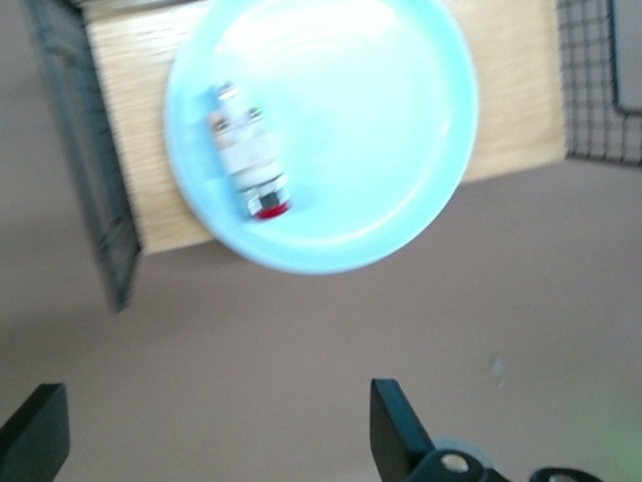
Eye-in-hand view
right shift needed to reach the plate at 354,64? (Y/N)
Y

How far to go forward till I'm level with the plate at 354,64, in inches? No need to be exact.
approx. 6 in

